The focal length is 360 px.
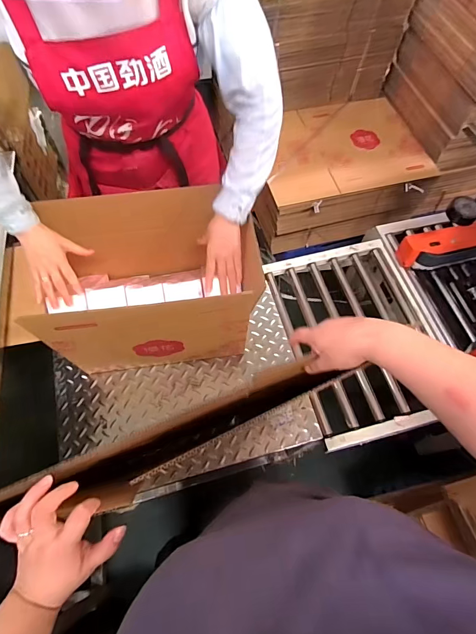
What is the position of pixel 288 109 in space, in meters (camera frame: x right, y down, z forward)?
(0.238, -0.970, 1.699)

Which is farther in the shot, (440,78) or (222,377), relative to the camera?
(440,78)

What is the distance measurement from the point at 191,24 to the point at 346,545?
2.288 feet

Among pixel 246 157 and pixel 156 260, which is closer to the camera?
pixel 246 157

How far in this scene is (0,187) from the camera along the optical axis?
0.69 meters

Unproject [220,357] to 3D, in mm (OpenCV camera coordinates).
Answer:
(-48, 113, 1013)

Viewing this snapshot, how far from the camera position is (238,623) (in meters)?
0.24

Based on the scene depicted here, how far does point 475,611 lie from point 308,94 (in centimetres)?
189.1

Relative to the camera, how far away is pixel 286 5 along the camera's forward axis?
1325 mm

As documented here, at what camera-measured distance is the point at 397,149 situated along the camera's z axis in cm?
156.1

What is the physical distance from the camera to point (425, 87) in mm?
1559

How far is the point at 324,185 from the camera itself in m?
1.47

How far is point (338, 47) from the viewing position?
1.52 m

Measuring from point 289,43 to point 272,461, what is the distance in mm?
1615

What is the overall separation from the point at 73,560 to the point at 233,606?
231 millimetres

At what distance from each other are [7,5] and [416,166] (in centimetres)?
148.8

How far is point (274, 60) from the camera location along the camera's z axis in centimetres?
60.3

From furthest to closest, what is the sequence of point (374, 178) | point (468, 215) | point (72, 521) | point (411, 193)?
point (411, 193), point (374, 178), point (468, 215), point (72, 521)

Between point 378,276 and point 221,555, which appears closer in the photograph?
point 221,555

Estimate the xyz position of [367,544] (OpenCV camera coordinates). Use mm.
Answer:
(98, 172, 274)

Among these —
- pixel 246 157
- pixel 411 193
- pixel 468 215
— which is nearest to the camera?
pixel 246 157

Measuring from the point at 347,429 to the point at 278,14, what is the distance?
4.834 ft

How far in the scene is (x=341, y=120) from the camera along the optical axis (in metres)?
1.70
